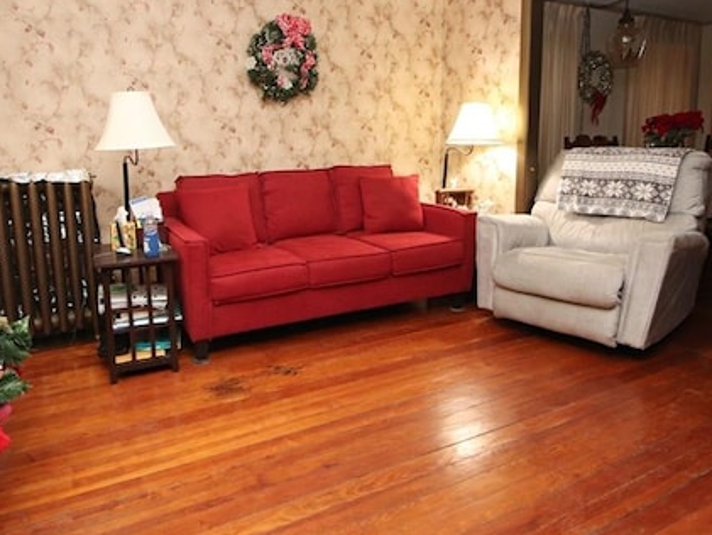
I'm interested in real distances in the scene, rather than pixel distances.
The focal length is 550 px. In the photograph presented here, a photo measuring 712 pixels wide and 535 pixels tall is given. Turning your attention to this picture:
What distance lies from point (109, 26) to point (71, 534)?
2676mm

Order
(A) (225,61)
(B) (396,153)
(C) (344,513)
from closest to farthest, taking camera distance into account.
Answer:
(C) (344,513) → (A) (225,61) → (B) (396,153)

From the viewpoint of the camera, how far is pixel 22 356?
1.67 meters

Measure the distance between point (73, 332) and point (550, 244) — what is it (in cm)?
285

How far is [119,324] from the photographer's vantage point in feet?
8.37

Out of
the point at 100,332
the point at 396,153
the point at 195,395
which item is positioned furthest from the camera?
the point at 396,153

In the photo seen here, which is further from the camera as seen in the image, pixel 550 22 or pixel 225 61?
pixel 550 22

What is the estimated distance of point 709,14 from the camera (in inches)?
224

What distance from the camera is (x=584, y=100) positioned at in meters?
5.34

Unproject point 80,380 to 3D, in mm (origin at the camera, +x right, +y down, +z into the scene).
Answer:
(-1287, 523, 2506)

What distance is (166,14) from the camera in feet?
10.4

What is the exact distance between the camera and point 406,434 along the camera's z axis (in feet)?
6.93

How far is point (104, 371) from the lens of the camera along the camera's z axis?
2.60 meters

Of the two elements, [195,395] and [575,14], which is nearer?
[195,395]

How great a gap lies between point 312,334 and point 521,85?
2.13m

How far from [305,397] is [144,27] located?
7.68 ft

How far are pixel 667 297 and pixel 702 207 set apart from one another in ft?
2.05

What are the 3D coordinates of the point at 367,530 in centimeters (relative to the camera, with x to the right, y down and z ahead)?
(3, 73, 161)

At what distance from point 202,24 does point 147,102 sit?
3.38ft

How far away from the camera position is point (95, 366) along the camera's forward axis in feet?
8.72

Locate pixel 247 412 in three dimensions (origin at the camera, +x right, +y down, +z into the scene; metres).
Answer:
(-0.44, 0.58, 2.25)

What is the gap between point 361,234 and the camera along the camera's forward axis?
3587mm

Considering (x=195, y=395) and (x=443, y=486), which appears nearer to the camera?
(x=443, y=486)
